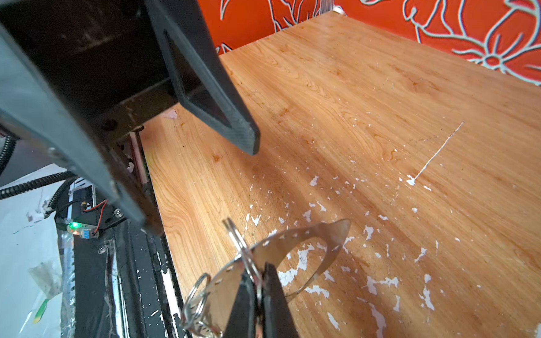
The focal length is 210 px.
Prompt: Checking: how far is point 105,181 from my camera right now? Round it.
Response: 6cm

Prompt: What is the depth separation between point 92,1 and point 432,63, the farther of the two? Round it.
Response: 42cm

Prompt: I'd like the distance from the camera to point 123,11. Round it.
Response: 8cm

Prompt: What's the 3D distance point 92,1 to point 118,93? Round it.
Response: 4cm

